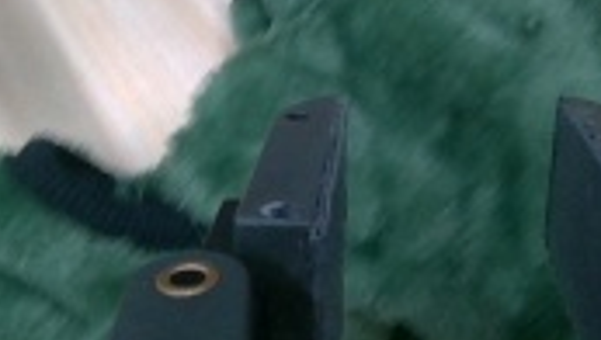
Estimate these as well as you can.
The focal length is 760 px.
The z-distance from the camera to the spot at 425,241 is 5.5 in.
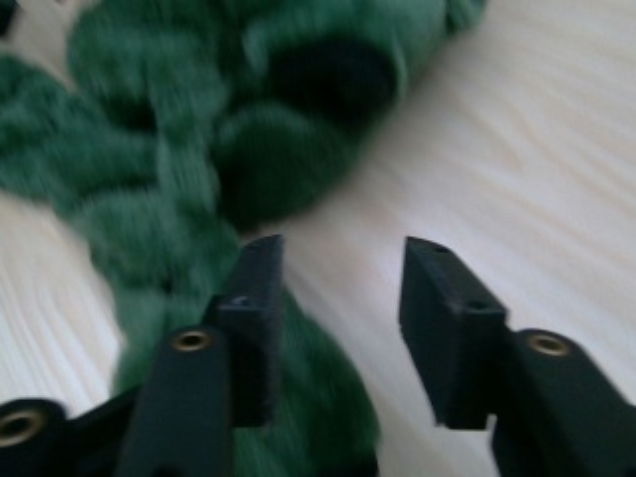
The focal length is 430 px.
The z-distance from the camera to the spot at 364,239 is 6.6 in.
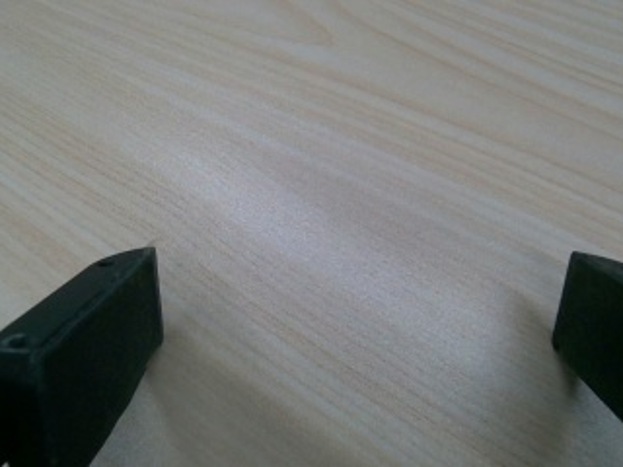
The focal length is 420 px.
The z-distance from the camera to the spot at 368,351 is 3.9 in.
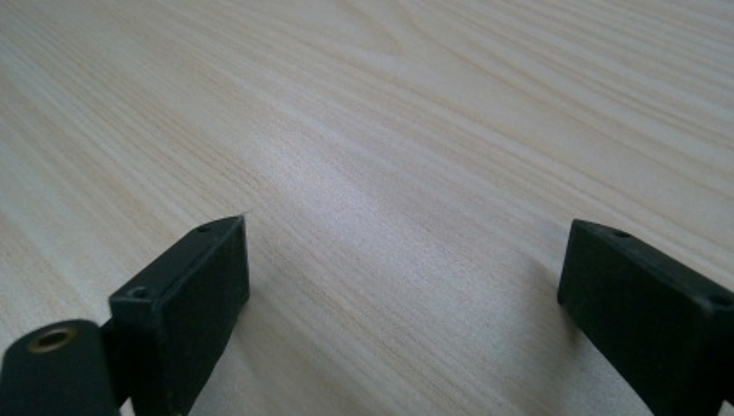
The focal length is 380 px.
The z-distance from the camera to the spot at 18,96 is 5.4 in.
